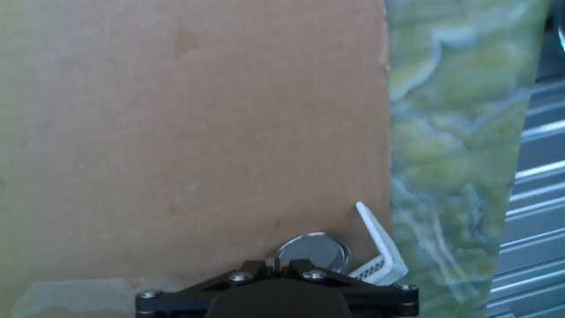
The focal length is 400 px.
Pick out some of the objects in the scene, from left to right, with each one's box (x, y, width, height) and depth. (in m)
- brown cardboard sheet: [0, 0, 390, 317]; 0.226 m
- round silver metal lid: [276, 232, 75, 42]; 0.288 m

